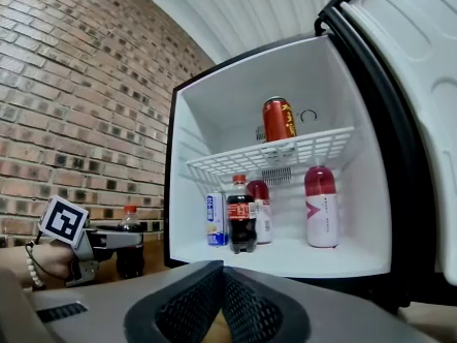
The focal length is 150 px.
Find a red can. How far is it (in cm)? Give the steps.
Pixel: (279, 118)
Edges: (264, 120), (292, 115)
Span in the image = √((292 − 264)² + (120 − 115)²) = 28 px
Physical span ≈ 5.8 cm
Distance from the camera = focal length × physical span / span in the image = 150 × 5.8 / 28 = 31.1 cm
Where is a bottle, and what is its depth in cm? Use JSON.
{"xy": [320, 181], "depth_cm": 28.2}
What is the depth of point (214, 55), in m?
1.393
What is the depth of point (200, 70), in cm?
116.0
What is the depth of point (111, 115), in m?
0.565
